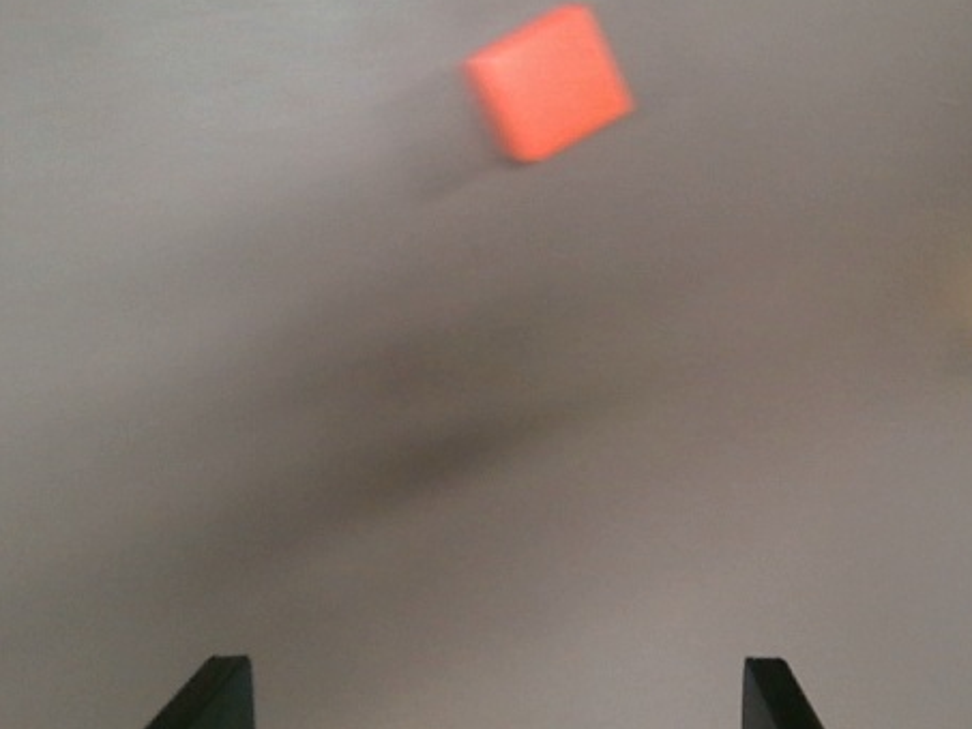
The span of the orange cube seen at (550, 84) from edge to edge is 59 millimetres.
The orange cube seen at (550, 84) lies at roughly 350 millimetres from the camera.
